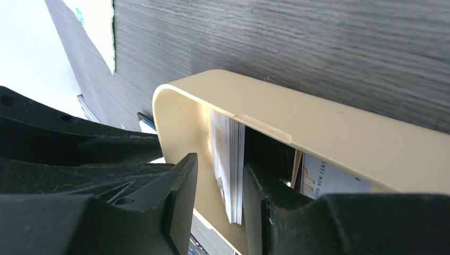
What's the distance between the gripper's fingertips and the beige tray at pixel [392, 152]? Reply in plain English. 98 millimeters, roughly.
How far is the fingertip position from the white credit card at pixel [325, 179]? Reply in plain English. My estimate: 65 millimeters.
